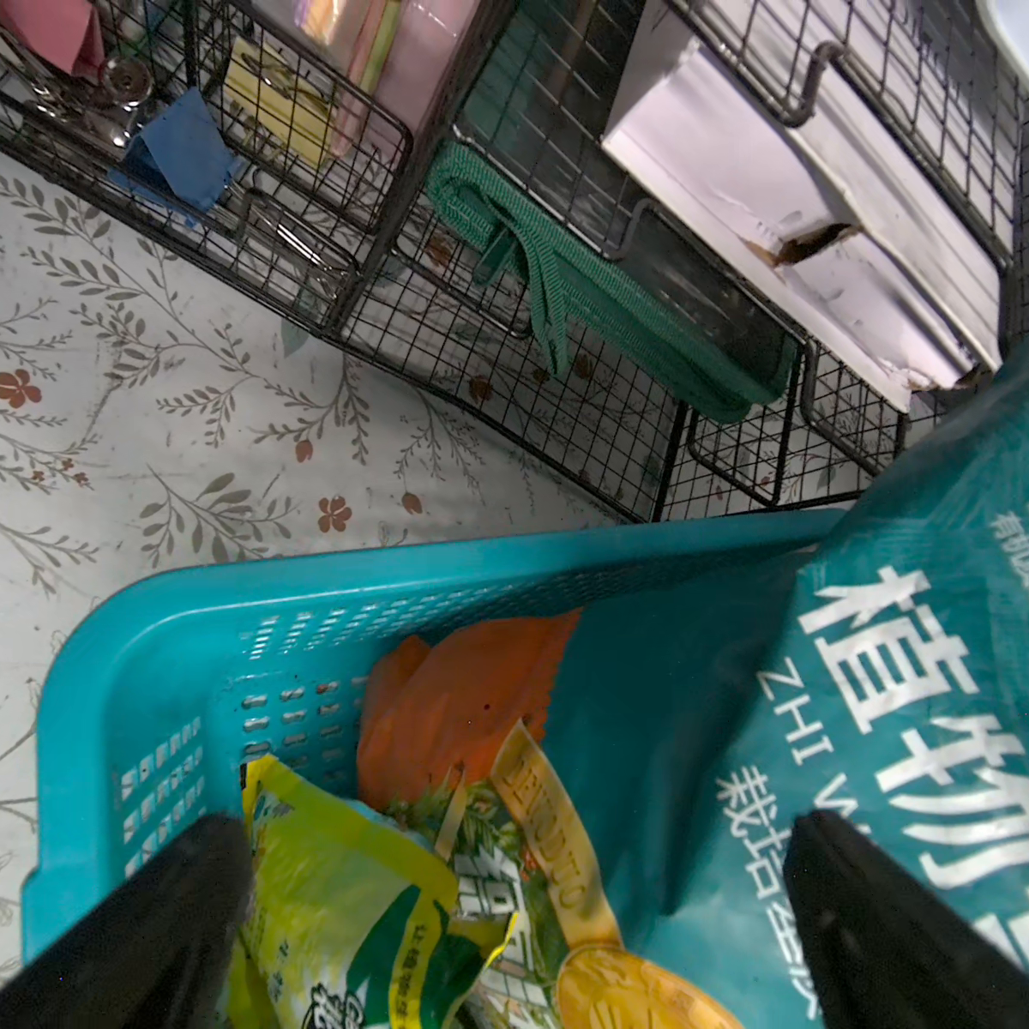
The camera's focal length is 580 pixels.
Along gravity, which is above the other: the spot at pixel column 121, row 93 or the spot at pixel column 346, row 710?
It's the spot at pixel column 121, row 93.
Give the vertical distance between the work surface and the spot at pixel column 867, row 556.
Its height is 8.0 inches.
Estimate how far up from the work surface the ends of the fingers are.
The drop is 7.5 inches.
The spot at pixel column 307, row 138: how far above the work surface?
Its height is 0.8 inches.
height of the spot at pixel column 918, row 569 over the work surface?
Its height is 8.4 inches.
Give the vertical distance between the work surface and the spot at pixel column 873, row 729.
It's 7.9 inches up.
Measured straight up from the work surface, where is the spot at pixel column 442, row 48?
Its height is 3.4 inches.
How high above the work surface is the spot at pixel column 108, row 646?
Its height is 4.1 inches.
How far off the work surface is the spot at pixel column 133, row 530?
Its height is 0.0 inches.
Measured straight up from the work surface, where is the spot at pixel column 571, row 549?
Its height is 4.2 inches.
